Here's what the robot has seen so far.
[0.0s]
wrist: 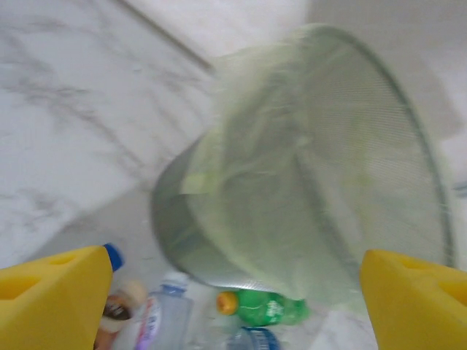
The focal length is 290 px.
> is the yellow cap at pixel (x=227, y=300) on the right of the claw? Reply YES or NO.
NO.
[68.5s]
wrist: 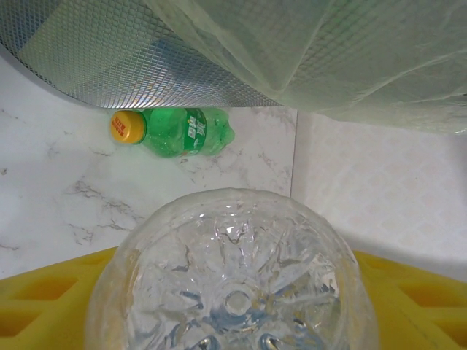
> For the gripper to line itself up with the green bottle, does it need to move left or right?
Left.
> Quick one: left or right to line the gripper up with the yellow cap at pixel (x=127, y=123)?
Left.
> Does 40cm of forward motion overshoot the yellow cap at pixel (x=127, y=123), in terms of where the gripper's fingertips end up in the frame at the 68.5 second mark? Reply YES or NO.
YES.
